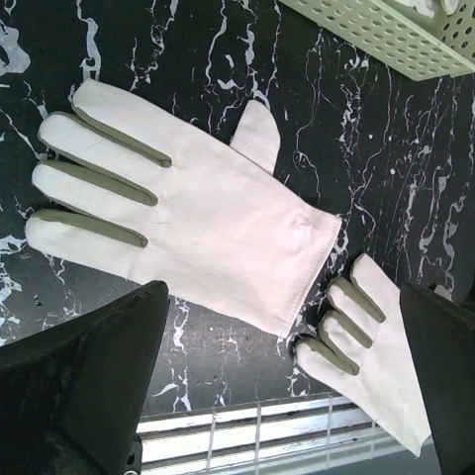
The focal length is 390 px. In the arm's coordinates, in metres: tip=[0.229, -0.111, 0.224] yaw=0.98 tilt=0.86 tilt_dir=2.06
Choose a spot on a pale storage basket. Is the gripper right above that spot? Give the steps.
Pale storage basket: at (422, 47)
Spot straight below the gripper: (169, 234)
Offset right in the picture ≈ 0.216 m
Offset up in the picture ≈ 0.166 m
Picture right, in the arm's axes = (cos(yaw), sin(yaw)) = (cos(0.98), sin(0.98)) = (0.557, 0.830)
Picture up, in the arm's axes = (-sin(yaw), cos(yaw)) = (-0.830, 0.557)
Move = offset right × picture right + offset up × picture up = 0.216 × (0.557, 0.830) + 0.166 × (-0.830, 0.557) = (-0.017, 0.272) m
Goal = tip + move = (0.229, -0.111) + (-0.017, 0.272) = (0.212, 0.161) m
Length of the move = √((-0.017)² + 0.272²) = 0.273 m
Lined up (within 0.02 m)? 0.273 ≥ 0.02, so no
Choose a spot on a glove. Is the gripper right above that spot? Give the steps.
Glove: at (172, 207)
Spot straight below the gripper: (169, 234)
Offset right in the picture ≈ 0.003 m
Offset up in the picture ≈ 0.022 m
Picture right, in the arm's axes = (cos(yaw), sin(yaw)) = (cos(0.98), sin(0.98)) = (0.557, 0.830)
Picture up, in the arm's axes = (-sin(yaw), cos(yaw)) = (-0.830, 0.557)
Move = offset right × picture right + offset up × picture up = 0.003 × (0.557, 0.830) + 0.022 × (-0.830, 0.557) = (-0.017, 0.015) m
Goal = tip + move = (0.229, -0.111) + (-0.017, 0.015) = (0.212, -0.096) m
Length of the move = √((-0.017)² + 0.015²) = 0.023 m
Lined up (within 0.02 m)? 0.023 ≥ 0.02, so no
